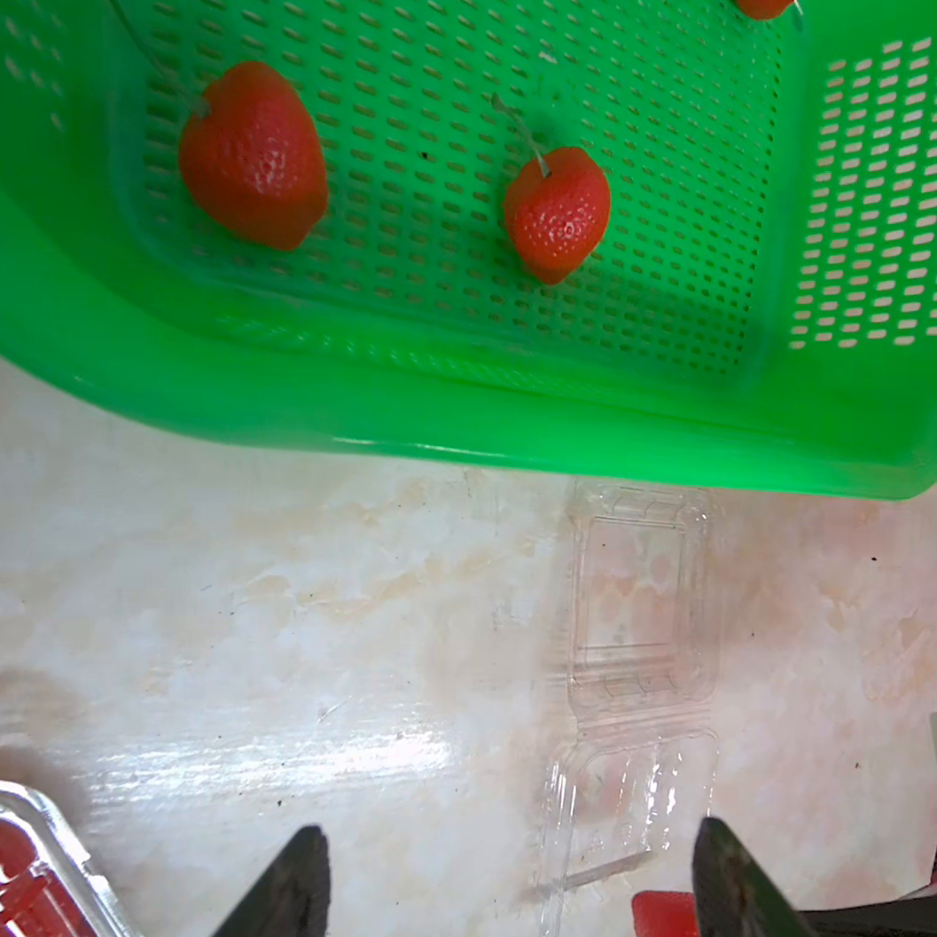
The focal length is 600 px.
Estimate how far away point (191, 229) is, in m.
0.178
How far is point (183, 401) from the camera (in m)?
0.104
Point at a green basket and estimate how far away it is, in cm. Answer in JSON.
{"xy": [764, 344], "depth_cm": 32.0}
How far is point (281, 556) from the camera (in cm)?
20.9
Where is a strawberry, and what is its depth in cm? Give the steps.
Pixel: (250, 156)
Edges: (213, 217), (303, 103)
Size in the image = sqrt((303 - 213)**2 + (217 - 103)**2) = 145 px
Actual size ~ 3.8 cm
Depth = focal length * actual size / size in the image = 600 * 3.8 / 145 = 15.7 cm
